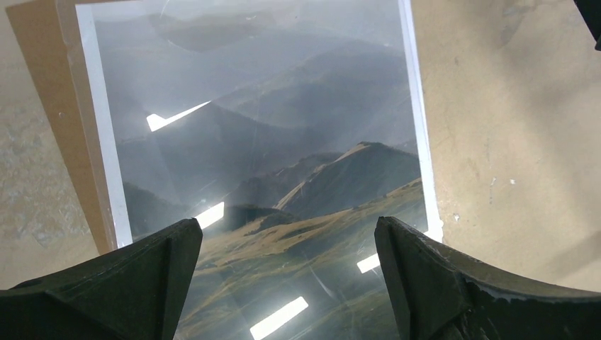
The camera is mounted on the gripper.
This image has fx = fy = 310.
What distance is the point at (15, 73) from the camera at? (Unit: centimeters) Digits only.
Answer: 25.5
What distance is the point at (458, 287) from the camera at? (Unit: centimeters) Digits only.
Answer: 7.7
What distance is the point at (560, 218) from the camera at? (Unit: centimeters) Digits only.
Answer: 31.9
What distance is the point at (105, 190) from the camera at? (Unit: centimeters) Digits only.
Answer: 26.5
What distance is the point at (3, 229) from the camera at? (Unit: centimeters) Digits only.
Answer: 25.8
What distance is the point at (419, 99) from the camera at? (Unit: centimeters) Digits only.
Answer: 29.5
